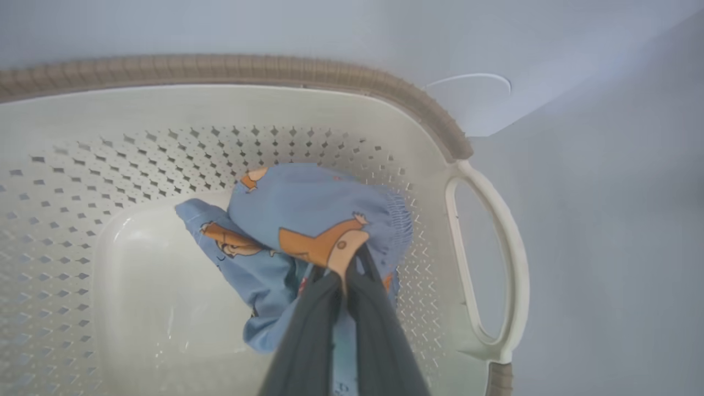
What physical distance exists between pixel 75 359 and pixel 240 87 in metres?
0.235

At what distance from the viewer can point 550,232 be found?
292mm

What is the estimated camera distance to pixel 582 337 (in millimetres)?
266

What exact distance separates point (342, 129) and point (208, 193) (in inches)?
5.56

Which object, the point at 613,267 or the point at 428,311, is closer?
the point at 428,311

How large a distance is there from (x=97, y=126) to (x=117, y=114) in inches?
0.62

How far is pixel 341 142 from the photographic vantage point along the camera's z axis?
0.587 feet

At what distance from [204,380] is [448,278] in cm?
20.7

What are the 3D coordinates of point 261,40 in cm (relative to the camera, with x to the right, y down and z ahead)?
(-4.2, -7.1, 12.2)

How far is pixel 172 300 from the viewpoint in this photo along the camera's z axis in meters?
0.215

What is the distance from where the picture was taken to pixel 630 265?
302 mm

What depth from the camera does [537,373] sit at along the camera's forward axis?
0.247 metres

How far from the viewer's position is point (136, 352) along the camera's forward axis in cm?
20.1

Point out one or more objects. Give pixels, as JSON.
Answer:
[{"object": "clothes", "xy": [307, 204]}]

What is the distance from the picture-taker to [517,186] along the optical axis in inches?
11.76

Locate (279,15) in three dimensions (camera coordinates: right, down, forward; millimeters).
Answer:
(-31, -75, 110)

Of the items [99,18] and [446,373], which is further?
[446,373]
